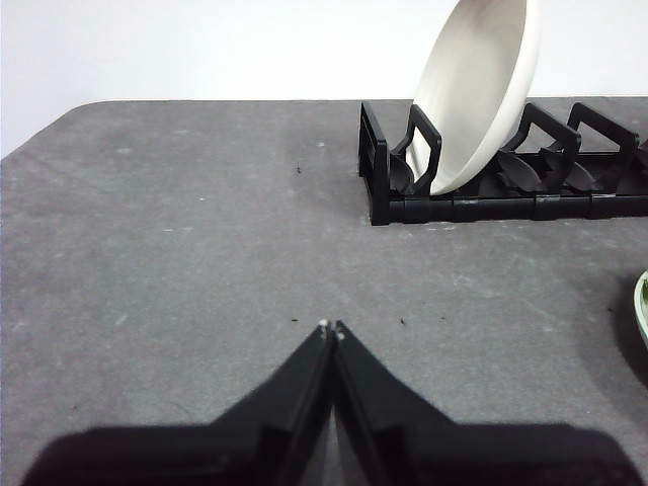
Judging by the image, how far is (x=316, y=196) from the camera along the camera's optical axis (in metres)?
0.461

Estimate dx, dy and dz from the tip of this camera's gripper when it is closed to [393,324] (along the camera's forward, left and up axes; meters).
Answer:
(0.176, -0.042, -0.027)

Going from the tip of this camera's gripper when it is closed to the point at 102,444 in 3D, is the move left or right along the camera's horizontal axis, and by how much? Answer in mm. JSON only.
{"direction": "left", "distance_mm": 27}

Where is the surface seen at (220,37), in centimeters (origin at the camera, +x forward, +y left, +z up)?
(69.6, 16.7, 31.0)

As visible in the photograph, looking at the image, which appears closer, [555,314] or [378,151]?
[555,314]

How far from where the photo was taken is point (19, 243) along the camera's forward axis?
0.386 metres

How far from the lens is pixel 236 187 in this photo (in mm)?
477

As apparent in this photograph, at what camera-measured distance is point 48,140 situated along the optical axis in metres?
0.584

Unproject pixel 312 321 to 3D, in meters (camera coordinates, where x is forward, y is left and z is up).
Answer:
(0.310, 0.013, -0.052)

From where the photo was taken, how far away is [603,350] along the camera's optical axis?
28.9 cm

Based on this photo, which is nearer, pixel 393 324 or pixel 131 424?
pixel 131 424

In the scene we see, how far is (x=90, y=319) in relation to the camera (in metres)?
0.311

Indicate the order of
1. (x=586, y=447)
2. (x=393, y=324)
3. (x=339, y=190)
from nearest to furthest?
(x=586, y=447)
(x=393, y=324)
(x=339, y=190)

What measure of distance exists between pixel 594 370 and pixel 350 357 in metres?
0.236

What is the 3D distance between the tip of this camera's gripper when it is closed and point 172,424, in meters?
0.154

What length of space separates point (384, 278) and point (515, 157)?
9.11 inches

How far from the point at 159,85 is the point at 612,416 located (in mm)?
723

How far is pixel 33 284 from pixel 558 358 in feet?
1.198

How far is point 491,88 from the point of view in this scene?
0.400m

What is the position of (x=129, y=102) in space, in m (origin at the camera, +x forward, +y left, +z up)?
(0.725, 0.317, 0.221)

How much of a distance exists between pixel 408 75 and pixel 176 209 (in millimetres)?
473

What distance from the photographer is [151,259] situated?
36.8 cm

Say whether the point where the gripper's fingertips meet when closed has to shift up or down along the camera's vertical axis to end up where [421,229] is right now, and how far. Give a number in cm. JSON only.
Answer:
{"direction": "up", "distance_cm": 4.0}

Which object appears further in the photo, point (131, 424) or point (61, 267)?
point (61, 267)

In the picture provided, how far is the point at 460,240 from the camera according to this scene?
0.394 meters

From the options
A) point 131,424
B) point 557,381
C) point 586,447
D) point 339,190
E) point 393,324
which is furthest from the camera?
point 339,190

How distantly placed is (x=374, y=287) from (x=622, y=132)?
0.882 ft
